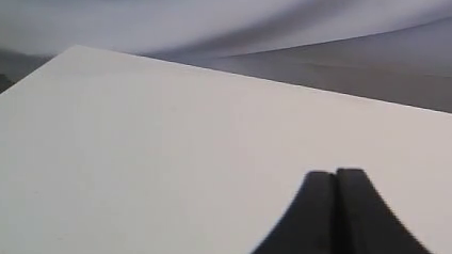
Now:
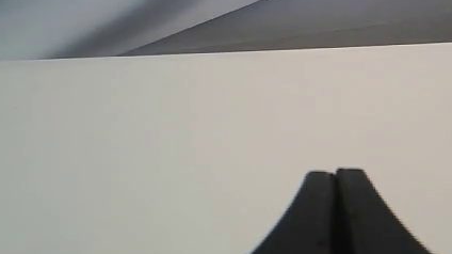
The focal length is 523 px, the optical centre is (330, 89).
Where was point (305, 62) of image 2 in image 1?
[402, 118]
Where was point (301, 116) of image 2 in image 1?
[391, 172]
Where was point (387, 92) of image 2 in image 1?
out of view
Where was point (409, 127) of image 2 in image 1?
out of view
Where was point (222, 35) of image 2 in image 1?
[328, 57]
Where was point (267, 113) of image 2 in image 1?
[363, 162]
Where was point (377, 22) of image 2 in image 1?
out of view
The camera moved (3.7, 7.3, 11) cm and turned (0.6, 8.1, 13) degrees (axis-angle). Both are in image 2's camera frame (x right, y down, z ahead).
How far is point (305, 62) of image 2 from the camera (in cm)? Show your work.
Same point in image 1: (402, 118)
Lens distortion: small
With the camera's turn undone = (402, 118) rotated by (-0.6, -8.1, -13) degrees = (333, 115)
Parallax in y = 115 - 62 = 53 px
Pixels from centre = 115 - 89 = 26 px
Depth = (focal length · move down - pixels from centre · move ahead) / parallax = (523 · 7.3 - 26 · 11) / 53 = (3817.9 - 286) / 53 = 3531.9 / 53 = 66.6 cm
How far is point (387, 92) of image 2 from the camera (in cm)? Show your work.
Same point in image 1: out of view, so can't triangulate
Depth by eye ≈ 58.1 cm
